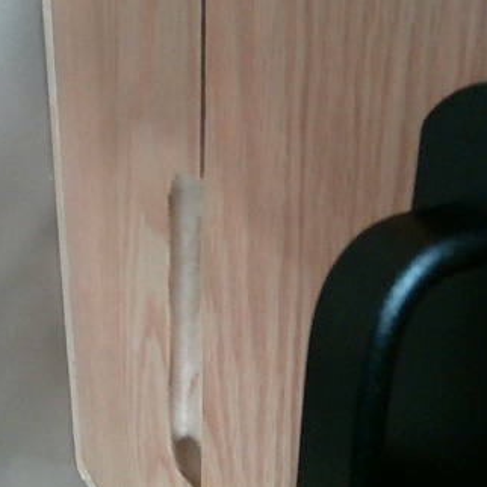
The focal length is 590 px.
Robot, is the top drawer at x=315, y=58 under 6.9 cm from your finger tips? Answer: no
